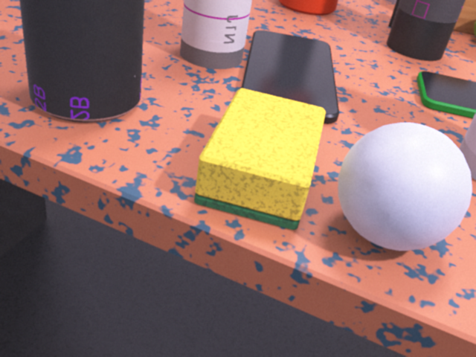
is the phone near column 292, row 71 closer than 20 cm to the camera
nope
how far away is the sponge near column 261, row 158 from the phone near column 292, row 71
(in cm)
~18.1 cm
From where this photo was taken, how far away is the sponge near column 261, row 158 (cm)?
~26.7 cm
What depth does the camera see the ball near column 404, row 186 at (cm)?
~23.2 cm
